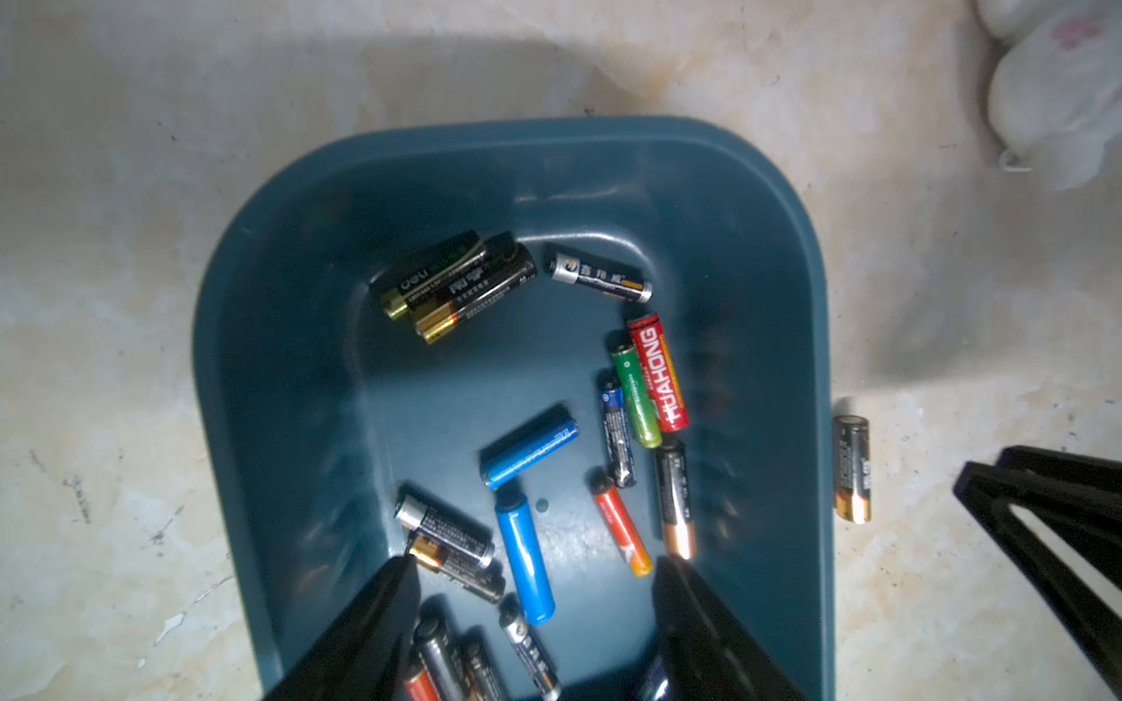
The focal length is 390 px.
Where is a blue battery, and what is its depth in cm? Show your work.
Pixel: (525, 559)
Edges: (508, 493), (543, 623)
Span in the image = sqrt((543 - 508)**2 + (623 - 493)**2) = 135 px
Physical span ~ 5.4 cm
Depth = focal length * physical span / span in the image = 390 * 5.4 / 135 = 15.6 cm
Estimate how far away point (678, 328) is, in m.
0.172
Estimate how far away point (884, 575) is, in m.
0.218
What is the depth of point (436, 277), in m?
0.145
